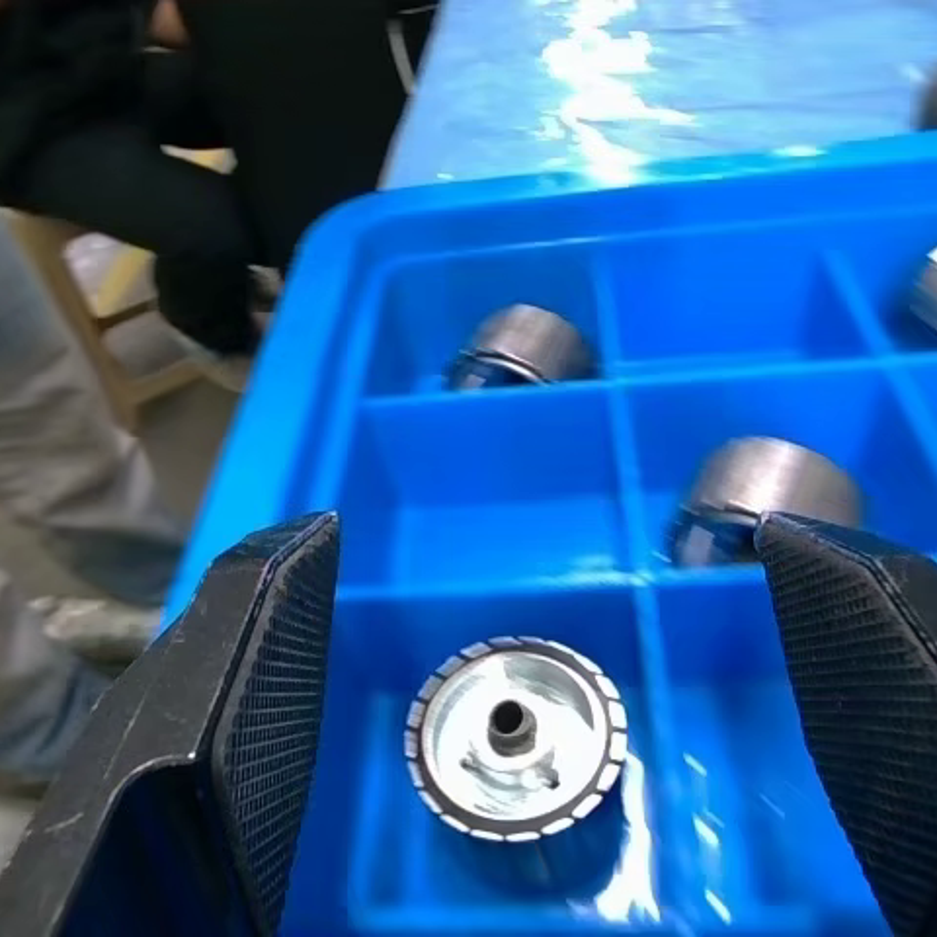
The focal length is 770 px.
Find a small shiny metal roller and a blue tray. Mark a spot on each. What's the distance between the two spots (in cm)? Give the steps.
Small shiny metal roller: at (526, 342), depth ≈ 16.7 cm
Blue tray: at (514, 477), depth ≈ 16.5 cm
Gap across the image ≈ 3.0 cm
Depth gap = 16.7 − 16.5 = 0.2 cm
Total distance = √(gap across the image² + depth gap²) = √(3.0² + 0.2²) = 3.0 cm
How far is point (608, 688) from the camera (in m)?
0.121
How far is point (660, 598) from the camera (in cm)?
12.7
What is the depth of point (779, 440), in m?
0.155
